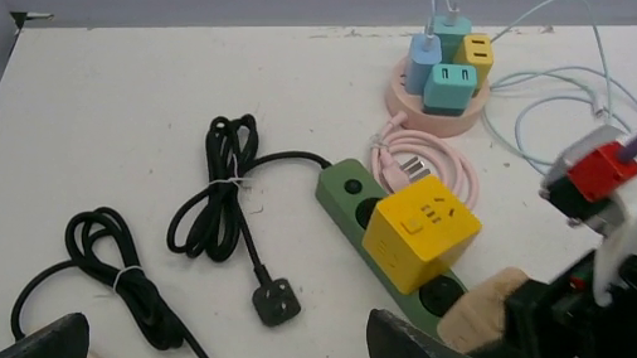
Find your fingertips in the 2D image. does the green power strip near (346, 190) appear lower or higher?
higher

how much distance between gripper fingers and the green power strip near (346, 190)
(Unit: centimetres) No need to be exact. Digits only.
32

